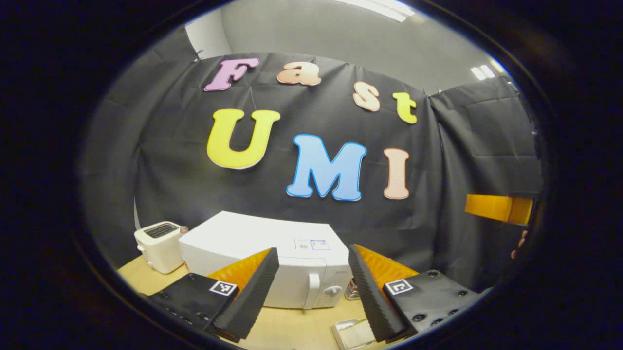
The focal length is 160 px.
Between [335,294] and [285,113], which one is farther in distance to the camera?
[285,113]

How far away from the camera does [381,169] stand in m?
0.768

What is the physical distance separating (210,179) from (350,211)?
2.256 ft

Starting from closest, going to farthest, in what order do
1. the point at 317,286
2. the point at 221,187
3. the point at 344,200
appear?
the point at 317,286
the point at 221,187
the point at 344,200

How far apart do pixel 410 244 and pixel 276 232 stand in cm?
83.5

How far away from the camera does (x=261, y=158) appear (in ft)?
2.193

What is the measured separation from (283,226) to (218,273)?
44.6cm

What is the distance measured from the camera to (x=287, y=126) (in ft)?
2.314

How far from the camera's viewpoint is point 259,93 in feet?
2.238

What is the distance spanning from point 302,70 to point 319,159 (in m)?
0.640

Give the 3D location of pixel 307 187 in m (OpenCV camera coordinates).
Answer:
(-0.021, 0.048, 0.703)

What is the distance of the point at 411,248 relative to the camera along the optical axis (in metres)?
0.750

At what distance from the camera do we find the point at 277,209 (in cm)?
67.0

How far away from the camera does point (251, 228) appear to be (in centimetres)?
45.1

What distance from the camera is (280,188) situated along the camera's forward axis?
2.231 ft

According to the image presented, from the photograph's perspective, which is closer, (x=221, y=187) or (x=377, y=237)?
(x=221, y=187)

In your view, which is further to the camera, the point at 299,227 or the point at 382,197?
the point at 382,197

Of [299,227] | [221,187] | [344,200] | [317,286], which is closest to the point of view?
[317,286]

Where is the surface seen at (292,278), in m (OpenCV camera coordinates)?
(-0.048, 0.272, 0.297)

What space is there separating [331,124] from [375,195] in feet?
1.537

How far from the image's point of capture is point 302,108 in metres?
0.720

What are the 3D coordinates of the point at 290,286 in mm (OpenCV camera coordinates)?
(-55, 308, 298)

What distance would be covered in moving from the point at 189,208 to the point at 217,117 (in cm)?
52.8
